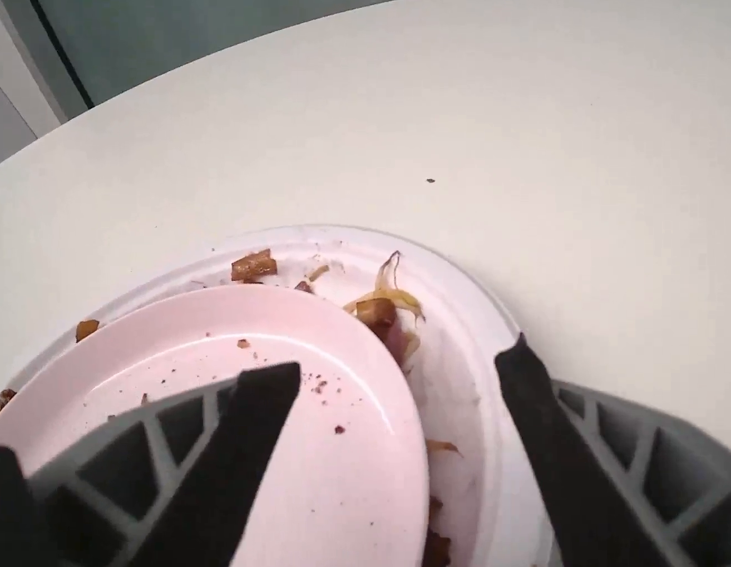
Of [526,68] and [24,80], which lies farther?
[24,80]

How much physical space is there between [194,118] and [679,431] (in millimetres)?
507

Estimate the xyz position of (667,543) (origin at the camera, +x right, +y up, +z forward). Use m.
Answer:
(0.037, -0.033, 0.063)

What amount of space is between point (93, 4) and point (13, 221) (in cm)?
76.5

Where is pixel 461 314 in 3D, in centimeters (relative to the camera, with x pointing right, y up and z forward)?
(3.6, -1.2, 20.4)

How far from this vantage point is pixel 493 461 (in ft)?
0.53

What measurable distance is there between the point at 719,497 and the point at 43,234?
1.503ft

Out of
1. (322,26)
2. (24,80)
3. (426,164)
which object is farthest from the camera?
(24,80)

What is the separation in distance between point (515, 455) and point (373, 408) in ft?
0.17

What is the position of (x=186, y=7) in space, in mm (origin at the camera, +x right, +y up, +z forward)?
(-322, 482, 900)

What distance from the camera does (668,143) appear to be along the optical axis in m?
0.28

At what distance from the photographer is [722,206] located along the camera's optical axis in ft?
0.76

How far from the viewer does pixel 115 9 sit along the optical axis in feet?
3.18

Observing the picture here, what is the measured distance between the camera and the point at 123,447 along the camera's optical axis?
84mm

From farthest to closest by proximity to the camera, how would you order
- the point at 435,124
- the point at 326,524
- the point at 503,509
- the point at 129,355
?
1. the point at 435,124
2. the point at 129,355
3. the point at 326,524
4. the point at 503,509

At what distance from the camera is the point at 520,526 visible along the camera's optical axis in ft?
0.46

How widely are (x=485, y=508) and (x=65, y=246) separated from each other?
0.35 metres

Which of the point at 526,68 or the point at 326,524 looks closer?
the point at 326,524

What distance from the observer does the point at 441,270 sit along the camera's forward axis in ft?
0.73

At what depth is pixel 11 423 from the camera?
214 millimetres

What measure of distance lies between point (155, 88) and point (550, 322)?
1.877 ft

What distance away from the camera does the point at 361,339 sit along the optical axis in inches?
7.59
